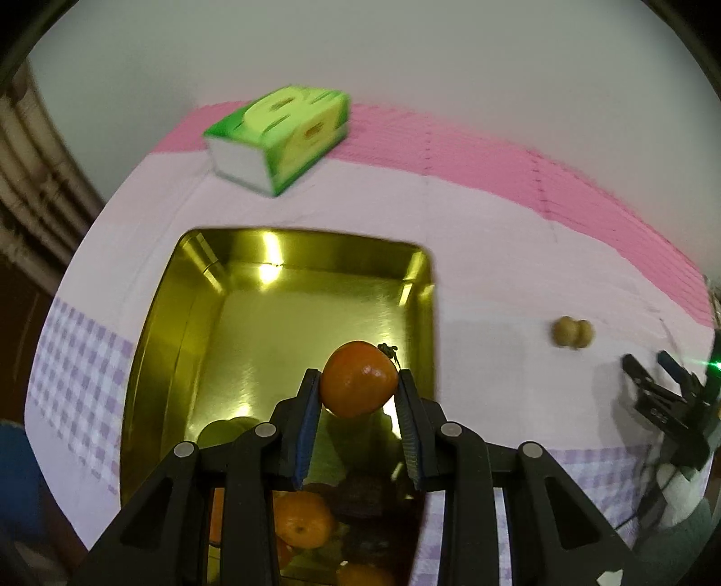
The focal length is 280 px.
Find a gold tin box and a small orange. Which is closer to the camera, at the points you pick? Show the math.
Gold tin box: at (235, 316), depth ≈ 19.4 cm
Small orange: at (359, 380), depth ≈ 10.3 cm
Comparison: 10.3 < 19.4
Answer: small orange
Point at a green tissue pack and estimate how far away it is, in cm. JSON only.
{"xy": [282, 140], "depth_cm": 20.4}
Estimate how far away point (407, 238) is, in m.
0.233
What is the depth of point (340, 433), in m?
0.166
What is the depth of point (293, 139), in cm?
21.5
